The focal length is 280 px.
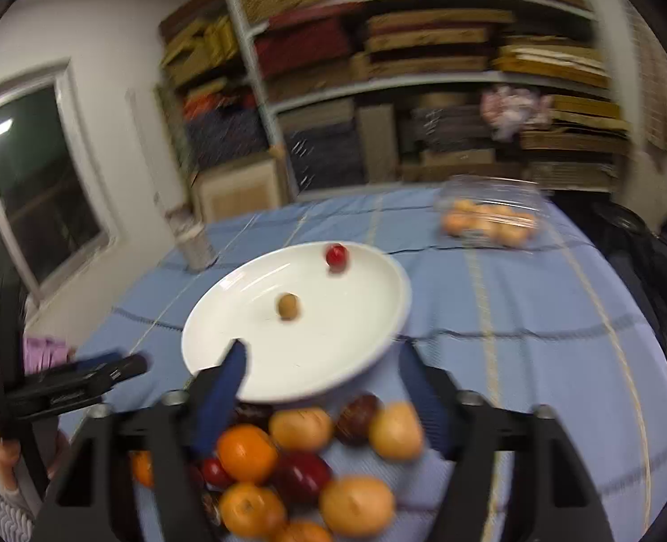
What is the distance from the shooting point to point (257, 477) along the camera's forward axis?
145 mm

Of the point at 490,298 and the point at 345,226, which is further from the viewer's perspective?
the point at 345,226

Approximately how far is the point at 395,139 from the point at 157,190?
4.369 ft

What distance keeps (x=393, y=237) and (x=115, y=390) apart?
484 millimetres

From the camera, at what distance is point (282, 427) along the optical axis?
16.8cm

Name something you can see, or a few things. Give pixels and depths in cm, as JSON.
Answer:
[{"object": "small brown fruit", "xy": [288, 306], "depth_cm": 30.9}, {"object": "small red fruit", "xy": [336, 254], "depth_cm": 35.7}, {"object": "white plate", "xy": [353, 338], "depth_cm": 26.8}, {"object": "grey can", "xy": [195, 244], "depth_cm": 47.0}]

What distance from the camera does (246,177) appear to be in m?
1.348

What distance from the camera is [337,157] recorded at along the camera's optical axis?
1300 millimetres

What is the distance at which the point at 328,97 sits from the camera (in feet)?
3.671

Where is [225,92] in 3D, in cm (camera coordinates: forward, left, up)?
(138.6, 67.1, 114.4)

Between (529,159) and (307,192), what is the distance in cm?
116.3

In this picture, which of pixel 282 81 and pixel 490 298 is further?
pixel 282 81

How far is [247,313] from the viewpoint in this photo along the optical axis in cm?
34.0

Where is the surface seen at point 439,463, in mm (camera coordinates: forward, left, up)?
(151, -78, -138)

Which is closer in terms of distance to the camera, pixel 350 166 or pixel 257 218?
pixel 257 218

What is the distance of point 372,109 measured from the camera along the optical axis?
3.716ft

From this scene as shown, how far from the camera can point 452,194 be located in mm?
381

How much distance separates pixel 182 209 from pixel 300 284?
147.8cm
